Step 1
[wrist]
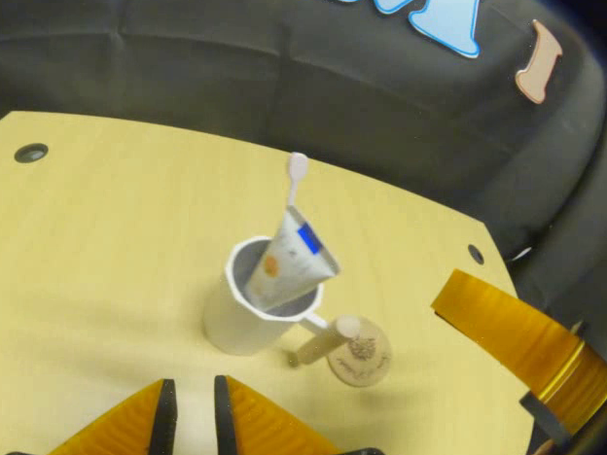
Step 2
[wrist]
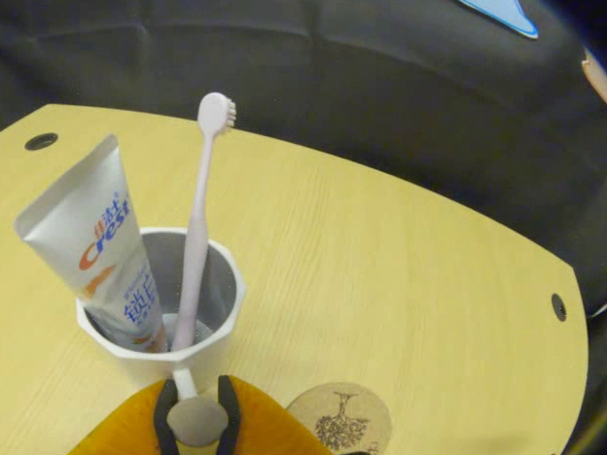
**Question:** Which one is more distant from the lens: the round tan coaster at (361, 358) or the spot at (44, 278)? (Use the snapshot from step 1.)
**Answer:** the round tan coaster at (361, 358)

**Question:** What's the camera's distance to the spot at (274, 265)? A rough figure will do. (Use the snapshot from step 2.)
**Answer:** 13 inches

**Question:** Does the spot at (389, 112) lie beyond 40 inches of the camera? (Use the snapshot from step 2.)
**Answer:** no

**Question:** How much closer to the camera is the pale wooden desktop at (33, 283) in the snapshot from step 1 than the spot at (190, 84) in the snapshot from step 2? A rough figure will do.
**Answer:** 11 inches

